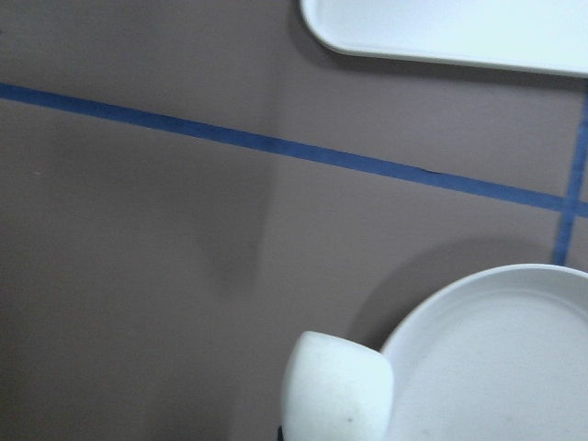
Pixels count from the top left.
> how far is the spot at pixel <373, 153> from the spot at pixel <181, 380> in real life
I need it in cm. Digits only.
19.1
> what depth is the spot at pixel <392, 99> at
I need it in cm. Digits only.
28.1
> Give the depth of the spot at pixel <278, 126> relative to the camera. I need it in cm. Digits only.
27.9
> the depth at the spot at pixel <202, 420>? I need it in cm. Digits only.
27.2
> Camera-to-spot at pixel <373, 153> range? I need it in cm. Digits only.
28.0
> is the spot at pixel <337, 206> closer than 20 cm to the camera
nope
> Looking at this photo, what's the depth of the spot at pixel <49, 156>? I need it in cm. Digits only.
27.5
